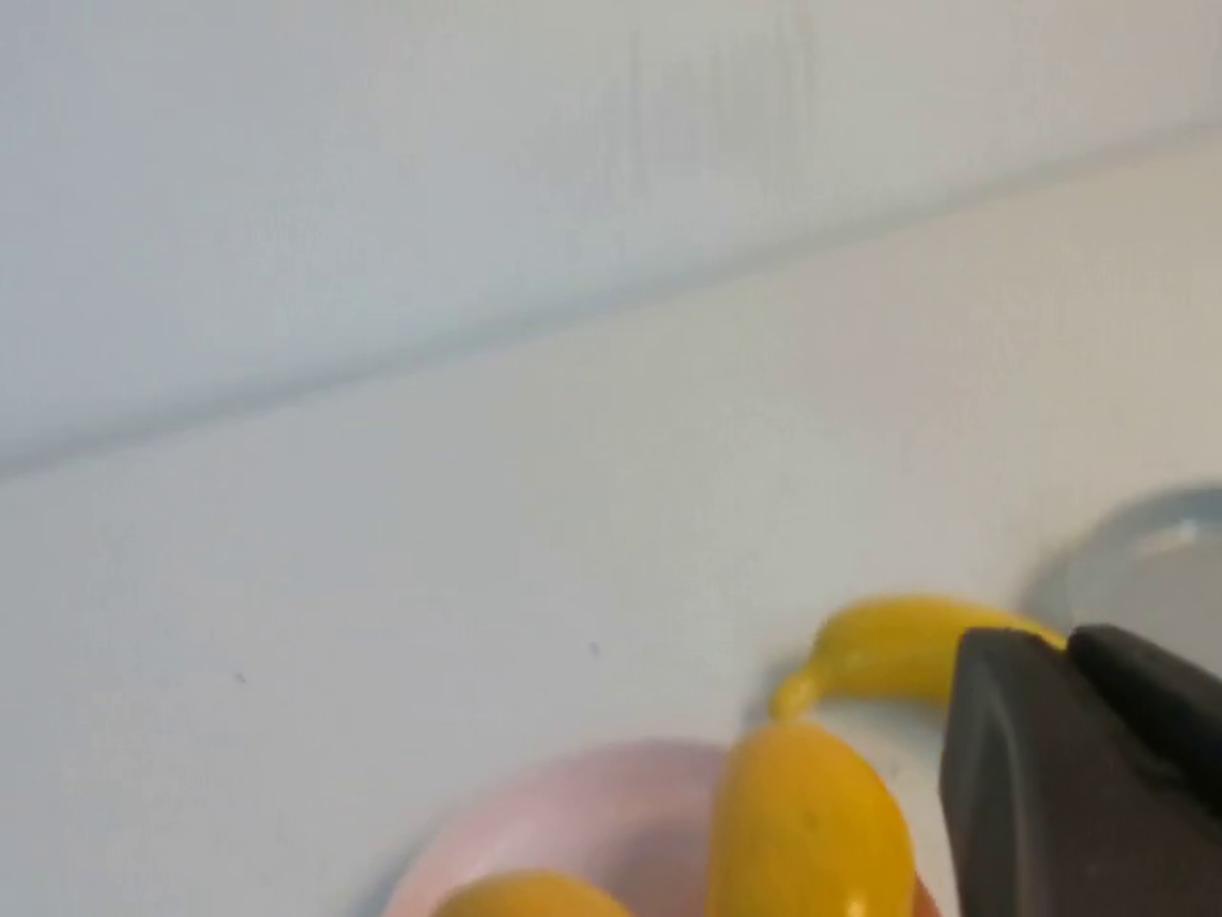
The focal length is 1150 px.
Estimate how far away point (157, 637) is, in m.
0.570
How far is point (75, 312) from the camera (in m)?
0.659
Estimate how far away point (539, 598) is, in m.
0.554
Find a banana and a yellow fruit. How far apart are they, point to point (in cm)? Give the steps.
Banana: at (898, 646), depth ≈ 44.3 cm
Yellow fruit: at (800, 822), depth ≈ 33.2 cm
Difference across the image ≈ 6.6 cm
Depth difference = 44.3 - 33.2 = 11.1 cm
Distance = sqrt(difference across the image^2 + depth difference^2) = sqrt(6.6^2 + 11.1^2) = 12.9 cm
